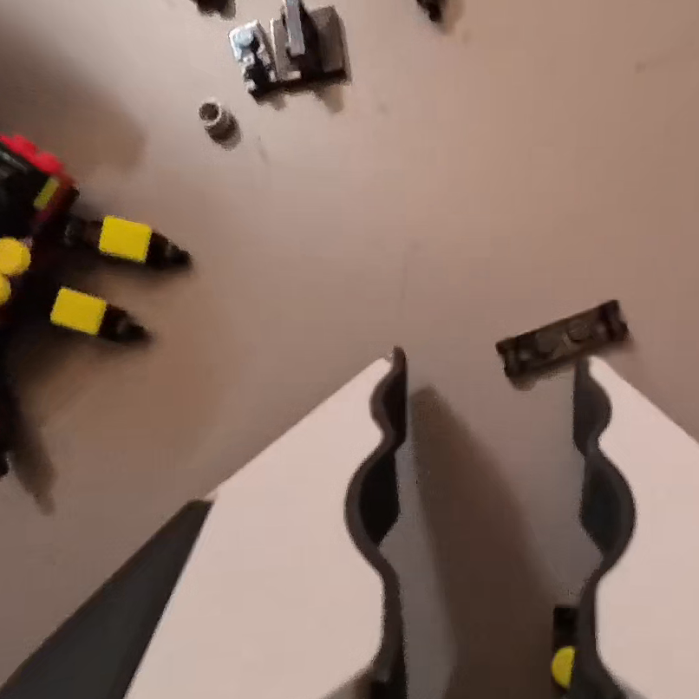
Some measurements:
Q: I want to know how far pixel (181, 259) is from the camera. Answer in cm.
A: Approximately 18.2 centimeters.
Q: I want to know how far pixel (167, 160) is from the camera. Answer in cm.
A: Approximately 19.1 centimeters.
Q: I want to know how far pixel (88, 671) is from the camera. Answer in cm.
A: Approximately 7.5 centimeters.
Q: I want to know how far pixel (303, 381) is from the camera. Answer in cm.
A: Approximately 17.0 centimeters.
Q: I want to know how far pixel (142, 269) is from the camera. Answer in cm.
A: Approximately 18.7 centimeters.
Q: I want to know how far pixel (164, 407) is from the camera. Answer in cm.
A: Approximately 17.9 centimeters.
